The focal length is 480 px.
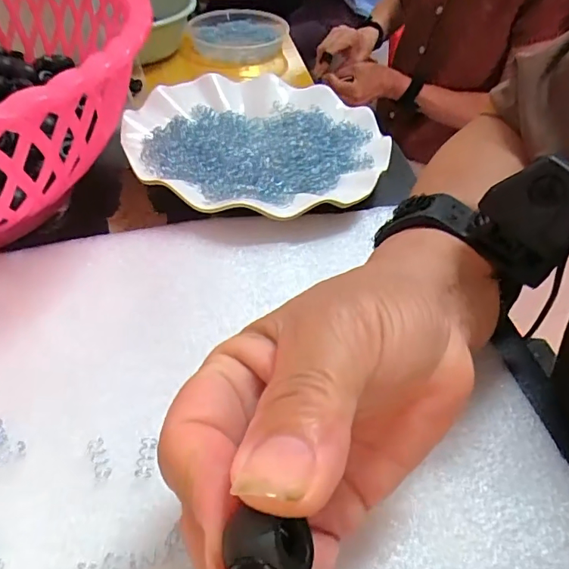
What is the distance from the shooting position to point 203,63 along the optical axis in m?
1.06

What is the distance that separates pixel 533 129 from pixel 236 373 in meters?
0.22

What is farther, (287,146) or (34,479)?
(287,146)

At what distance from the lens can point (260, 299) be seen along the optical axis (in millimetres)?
255

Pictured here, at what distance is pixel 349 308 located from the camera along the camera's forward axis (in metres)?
0.13

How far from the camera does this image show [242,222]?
0.30 metres

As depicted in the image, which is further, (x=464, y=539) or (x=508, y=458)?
(x=508, y=458)

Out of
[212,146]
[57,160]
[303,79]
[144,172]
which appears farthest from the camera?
[303,79]

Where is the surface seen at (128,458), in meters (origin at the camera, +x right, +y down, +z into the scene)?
(-0.064, 0.071, 0.194)

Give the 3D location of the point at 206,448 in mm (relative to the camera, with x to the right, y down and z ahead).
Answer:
(-19, 39, 114)

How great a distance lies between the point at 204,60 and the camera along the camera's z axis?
1058 mm

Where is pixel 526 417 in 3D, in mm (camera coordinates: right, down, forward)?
(110, 60, 216)

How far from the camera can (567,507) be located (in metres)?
0.19

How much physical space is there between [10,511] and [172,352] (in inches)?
3.51

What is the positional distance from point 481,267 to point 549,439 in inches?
3.28

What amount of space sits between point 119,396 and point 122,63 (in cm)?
16.6

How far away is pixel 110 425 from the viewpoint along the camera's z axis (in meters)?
0.20

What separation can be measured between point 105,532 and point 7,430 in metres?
0.06

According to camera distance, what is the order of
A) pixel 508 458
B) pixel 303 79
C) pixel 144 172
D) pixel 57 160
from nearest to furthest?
pixel 508 458 → pixel 57 160 → pixel 144 172 → pixel 303 79

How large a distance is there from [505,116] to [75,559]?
0.31 meters

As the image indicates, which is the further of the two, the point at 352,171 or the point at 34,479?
the point at 352,171

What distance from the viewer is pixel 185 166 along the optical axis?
30.4 cm

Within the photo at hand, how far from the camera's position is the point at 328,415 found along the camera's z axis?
106mm
